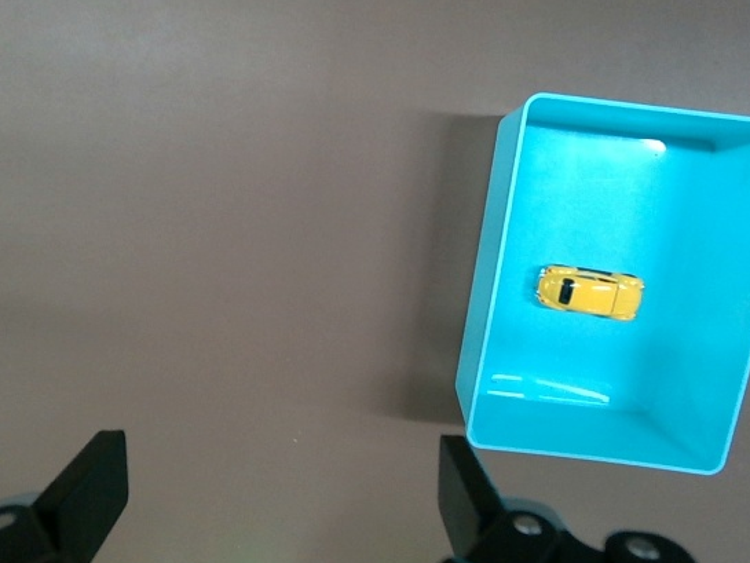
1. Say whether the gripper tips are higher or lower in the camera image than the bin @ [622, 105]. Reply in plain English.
In the camera image, the gripper tips appear lower than the bin @ [622, 105].
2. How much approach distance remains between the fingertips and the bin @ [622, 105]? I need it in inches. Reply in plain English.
Only counting the approach direction, the bin is forward of the fingertip plane by 11.4 in.
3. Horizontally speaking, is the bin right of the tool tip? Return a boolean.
True
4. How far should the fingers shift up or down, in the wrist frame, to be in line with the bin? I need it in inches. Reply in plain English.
On the wrist cam picture, the bin is away from where the fingers aim, vertically, by 5.9 in up.
